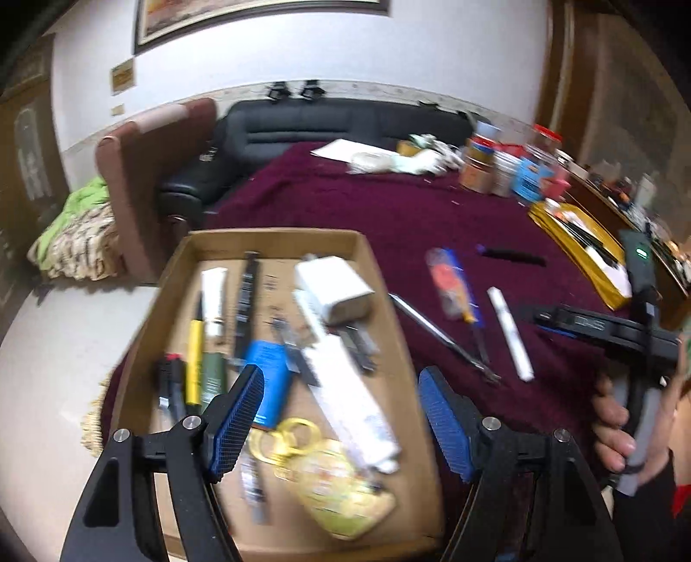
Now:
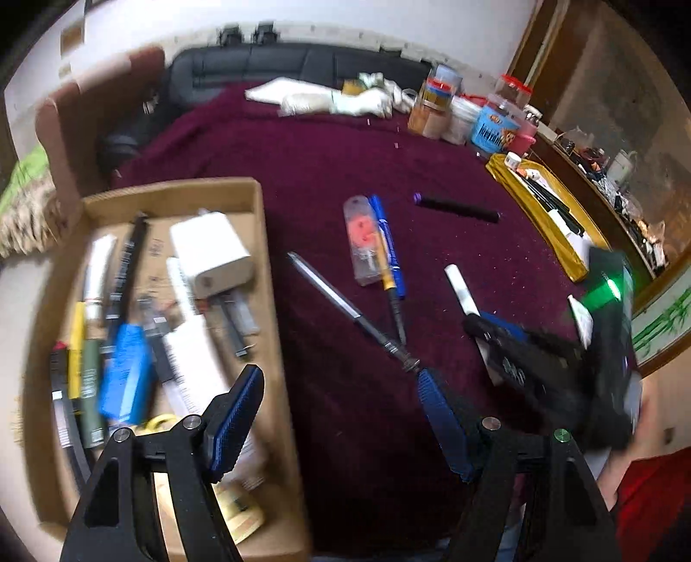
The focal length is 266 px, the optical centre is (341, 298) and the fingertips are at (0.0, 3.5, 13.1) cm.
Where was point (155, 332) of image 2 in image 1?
[294, 348]
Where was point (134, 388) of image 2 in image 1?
[272, 395]
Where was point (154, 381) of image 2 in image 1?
[288, 390]
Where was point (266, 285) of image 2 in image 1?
[390, 316]
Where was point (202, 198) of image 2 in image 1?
[309, 244]
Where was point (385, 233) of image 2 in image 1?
[463, 278]
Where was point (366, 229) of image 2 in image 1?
[448, 275]
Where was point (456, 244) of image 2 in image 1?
[515, 285]
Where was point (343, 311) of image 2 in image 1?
[439, 339]
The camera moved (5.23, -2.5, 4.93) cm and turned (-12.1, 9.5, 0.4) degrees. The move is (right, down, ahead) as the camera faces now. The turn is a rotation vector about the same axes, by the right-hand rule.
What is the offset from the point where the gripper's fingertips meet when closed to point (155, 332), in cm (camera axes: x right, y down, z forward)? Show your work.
Match in image 1: (294, 348)
Lens distortion: too large to triangulate
Depth by eye ≈ 13.5 cm
Right of the camera ≈ -11.6 cm
Down from the camera ≈ 2.1 cm
Offset = (right, down, depth) - fingertips = (-11.6, 2.1, 13.5) - (0.0, 3.5, 13.1) = (-11.6, -1.4, 0.4) cm
Between the fingers? no
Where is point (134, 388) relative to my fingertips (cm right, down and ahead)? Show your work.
Match in image 1: (272, 395)
Lens distortion: too large to triangulate
Depth by eye ≈ 11.9 cm
Right of the camera ≈ -12.7 cm
Down from the camera ≈ 5.6 cm
Offset = (right, down, depth) - fingertips = (-12.7, 5.6, 11.9) - (0.0, 3.5, 13.1) = (-12.7, 2.1, -1.2) cm
Between the fingers? no
